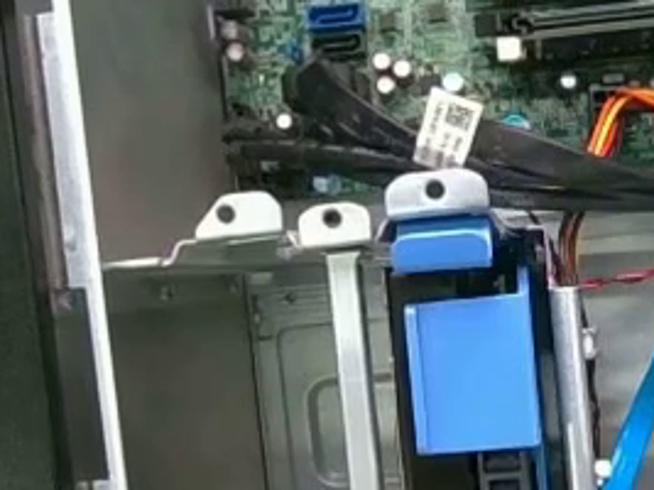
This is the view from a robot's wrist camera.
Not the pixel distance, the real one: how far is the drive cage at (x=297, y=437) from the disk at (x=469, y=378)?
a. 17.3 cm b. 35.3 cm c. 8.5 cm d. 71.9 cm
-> a
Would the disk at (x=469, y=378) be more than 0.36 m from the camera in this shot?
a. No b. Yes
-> a
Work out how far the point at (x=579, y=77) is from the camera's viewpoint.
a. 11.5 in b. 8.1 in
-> a
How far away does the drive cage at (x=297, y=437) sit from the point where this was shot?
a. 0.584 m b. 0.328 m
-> b
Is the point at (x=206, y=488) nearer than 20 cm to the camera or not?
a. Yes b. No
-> b
